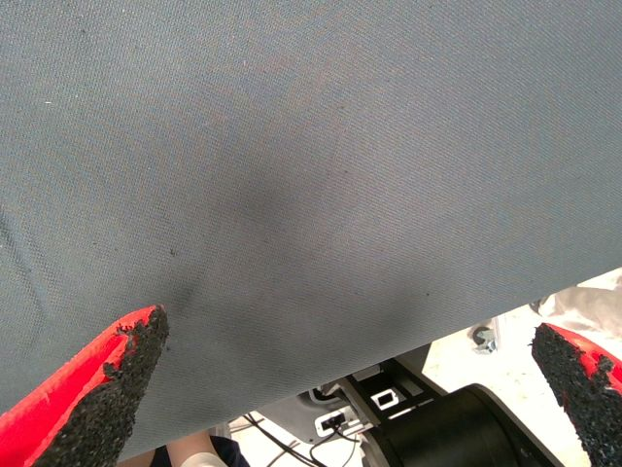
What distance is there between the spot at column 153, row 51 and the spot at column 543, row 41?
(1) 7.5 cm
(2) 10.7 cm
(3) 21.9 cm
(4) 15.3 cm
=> (4) 15.3 cm
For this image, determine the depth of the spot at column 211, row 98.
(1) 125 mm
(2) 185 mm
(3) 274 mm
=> (1) 125 mm
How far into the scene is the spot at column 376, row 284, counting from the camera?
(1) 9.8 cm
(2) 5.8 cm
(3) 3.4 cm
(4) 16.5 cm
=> (4) 16.5 cm
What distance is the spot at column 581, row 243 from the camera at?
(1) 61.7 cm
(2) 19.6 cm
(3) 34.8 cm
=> (2) 19.6 cm
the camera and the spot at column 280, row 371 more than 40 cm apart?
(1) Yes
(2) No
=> (2) No
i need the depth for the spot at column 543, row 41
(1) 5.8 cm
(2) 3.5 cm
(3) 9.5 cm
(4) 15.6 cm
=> (4) 15.6 cm
